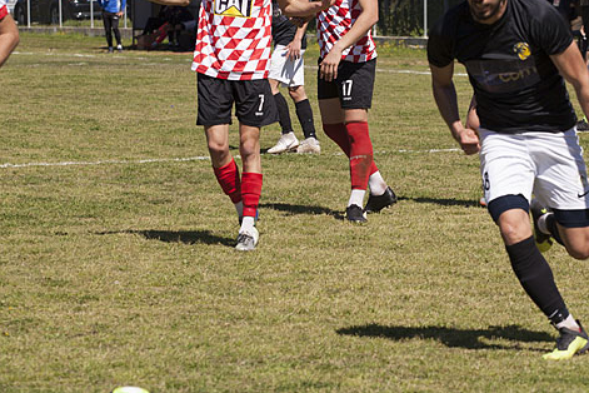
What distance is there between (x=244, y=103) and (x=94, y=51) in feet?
88.9

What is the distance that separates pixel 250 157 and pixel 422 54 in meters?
23.3

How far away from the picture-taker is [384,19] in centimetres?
3638

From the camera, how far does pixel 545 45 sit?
20.9 feet

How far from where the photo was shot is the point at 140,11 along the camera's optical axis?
39338 millimetres

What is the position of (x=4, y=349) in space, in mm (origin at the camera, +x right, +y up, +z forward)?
(-1367, -723, 6623)

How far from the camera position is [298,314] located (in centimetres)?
735

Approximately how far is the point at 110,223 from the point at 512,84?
14.6 feet

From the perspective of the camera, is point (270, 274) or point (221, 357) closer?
point (221, 357)

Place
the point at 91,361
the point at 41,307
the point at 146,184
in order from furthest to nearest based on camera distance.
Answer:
the point at 146,184
the point at 41,307
the point at 91,361

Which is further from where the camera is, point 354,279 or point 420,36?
point 420,36

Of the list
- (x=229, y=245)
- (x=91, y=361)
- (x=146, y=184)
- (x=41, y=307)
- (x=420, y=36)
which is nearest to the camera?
(x=91, y=361)

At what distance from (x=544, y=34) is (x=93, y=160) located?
818cm

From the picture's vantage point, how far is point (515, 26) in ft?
21.1

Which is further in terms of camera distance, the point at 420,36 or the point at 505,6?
the point at 420,36

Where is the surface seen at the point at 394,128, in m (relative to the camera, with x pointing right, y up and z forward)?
(1.21, 0.83, 16.86)

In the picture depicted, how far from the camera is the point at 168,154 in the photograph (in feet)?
47.2

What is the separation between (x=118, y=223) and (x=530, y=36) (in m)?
4.63

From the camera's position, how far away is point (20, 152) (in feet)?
48.0

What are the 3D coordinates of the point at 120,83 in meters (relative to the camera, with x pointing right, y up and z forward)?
(-3.02, 1.97, 24.42)

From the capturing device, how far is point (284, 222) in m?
10.3

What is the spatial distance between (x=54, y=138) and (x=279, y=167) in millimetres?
3525

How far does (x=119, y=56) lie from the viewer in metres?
33.4
